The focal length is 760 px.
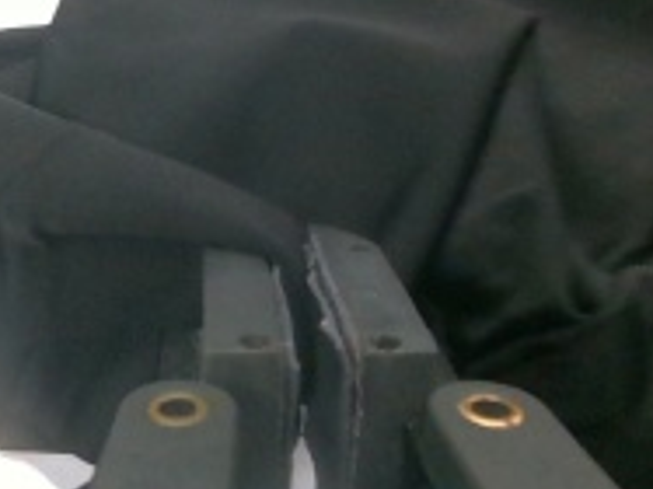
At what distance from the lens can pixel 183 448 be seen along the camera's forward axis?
63 millimetres

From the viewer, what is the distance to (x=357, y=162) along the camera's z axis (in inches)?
5.44

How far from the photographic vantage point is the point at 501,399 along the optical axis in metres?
0.072

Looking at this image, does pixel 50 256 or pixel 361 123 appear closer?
pixel 50 256

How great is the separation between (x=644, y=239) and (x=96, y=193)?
0.105m

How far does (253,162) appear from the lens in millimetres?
140

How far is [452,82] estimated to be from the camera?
0.150 m

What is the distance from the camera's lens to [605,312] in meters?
0.126

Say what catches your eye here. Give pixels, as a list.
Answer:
- fabric (529,172)

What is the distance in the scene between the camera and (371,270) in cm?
9.3

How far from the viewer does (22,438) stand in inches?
4.94

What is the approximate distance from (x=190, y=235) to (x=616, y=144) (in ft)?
0.333

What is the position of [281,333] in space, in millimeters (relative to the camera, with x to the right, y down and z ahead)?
(-5, 9, 79)

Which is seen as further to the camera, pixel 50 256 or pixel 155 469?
pixel 50 256

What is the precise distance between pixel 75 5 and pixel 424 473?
0.142 m

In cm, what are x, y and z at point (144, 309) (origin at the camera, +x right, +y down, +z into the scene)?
(-2.8, 1.0, 11.6)

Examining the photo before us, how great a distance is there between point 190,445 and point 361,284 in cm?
3.3

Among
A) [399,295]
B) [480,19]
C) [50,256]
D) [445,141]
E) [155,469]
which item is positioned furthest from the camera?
[480,19]
